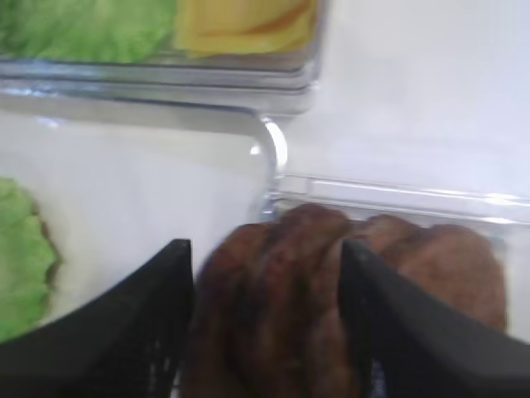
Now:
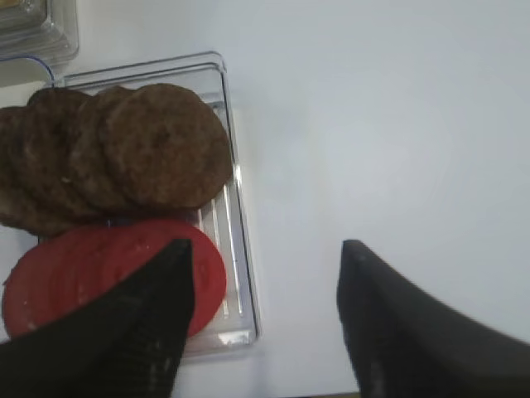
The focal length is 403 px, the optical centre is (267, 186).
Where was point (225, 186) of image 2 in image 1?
hidden
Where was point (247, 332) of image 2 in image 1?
out of view
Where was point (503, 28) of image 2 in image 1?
out of view
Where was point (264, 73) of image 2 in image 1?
out of view
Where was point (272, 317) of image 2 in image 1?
out of view
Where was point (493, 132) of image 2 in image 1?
out of view
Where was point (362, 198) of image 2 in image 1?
out of view
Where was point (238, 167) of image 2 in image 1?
hidden
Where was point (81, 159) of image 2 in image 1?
[325, 344]
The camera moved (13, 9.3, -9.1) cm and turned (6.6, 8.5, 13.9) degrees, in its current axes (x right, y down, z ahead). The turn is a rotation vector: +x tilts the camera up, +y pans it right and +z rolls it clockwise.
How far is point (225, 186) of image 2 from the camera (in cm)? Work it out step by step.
Match in image 1: hidden, so can't triangulate
Depth ≈ 30.6 cm
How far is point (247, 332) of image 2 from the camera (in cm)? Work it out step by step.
Match in image 1: out of view, so can't triangulate
Depth ≈ 28.6 cm
